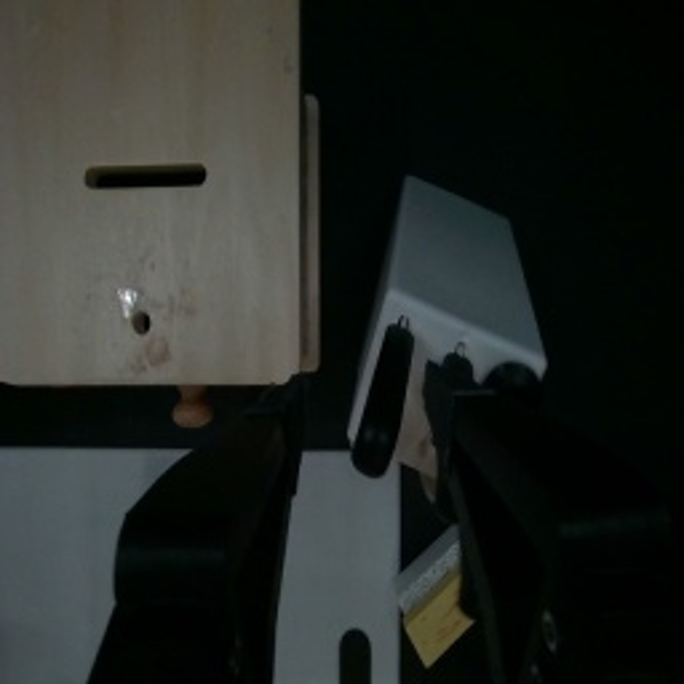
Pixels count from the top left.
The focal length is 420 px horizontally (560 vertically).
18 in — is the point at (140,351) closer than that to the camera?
yes
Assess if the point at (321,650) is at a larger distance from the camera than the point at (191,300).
yes
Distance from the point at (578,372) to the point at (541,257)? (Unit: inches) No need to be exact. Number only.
3
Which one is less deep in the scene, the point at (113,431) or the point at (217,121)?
point at (217,121)
